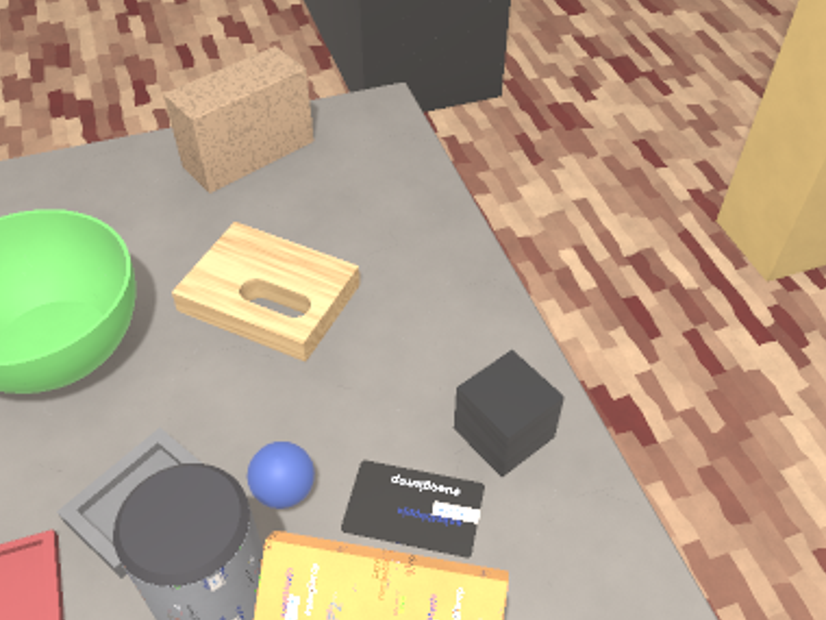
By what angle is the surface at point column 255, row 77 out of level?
2°.
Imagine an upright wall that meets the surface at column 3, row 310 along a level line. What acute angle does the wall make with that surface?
42°.
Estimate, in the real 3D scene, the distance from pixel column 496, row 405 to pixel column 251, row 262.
240 mm.
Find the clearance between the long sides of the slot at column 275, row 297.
23 mm.
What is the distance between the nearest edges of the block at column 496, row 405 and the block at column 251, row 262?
123 mm.
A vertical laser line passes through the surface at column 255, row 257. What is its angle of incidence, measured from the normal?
0°.
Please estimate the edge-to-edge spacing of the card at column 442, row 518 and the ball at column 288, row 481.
27 mm.
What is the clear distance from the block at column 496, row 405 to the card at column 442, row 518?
13 mm.
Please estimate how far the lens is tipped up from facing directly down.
40°.
